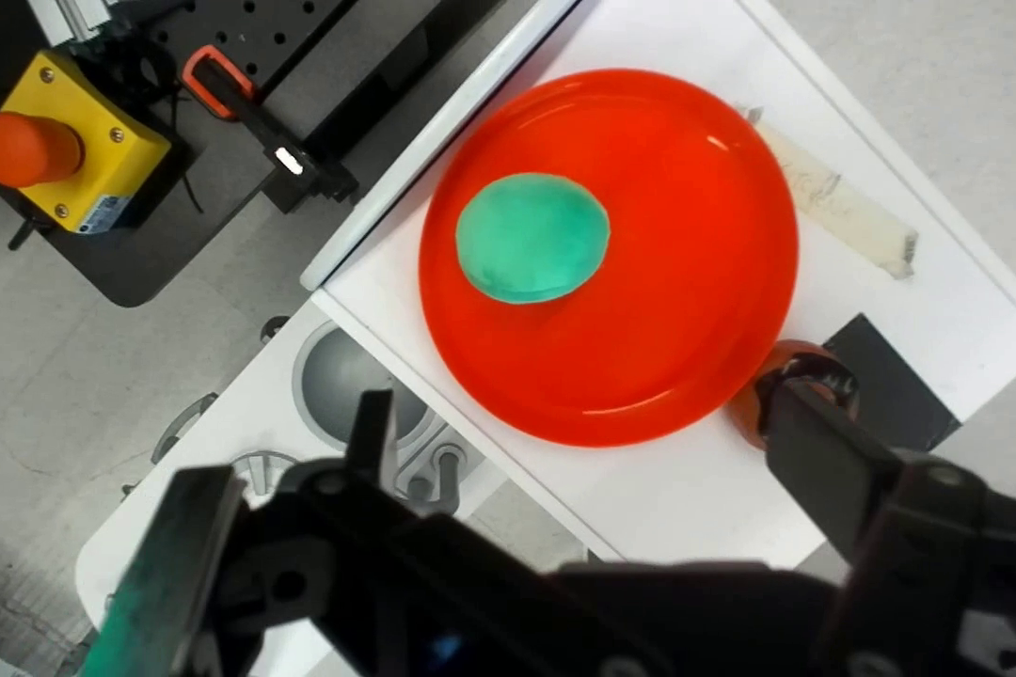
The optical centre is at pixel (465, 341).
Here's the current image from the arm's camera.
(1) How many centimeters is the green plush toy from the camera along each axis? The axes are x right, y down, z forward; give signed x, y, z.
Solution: [3.1, -4.2, 29.2]
